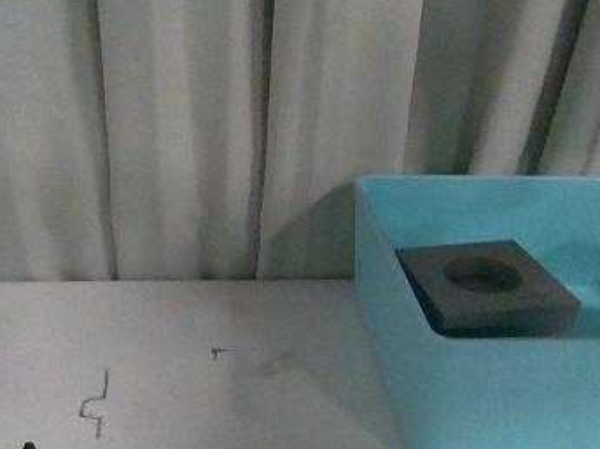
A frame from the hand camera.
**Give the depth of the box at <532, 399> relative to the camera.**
382 mm

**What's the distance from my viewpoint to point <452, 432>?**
390 mm

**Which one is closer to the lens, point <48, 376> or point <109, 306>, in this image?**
Point <48, 376>

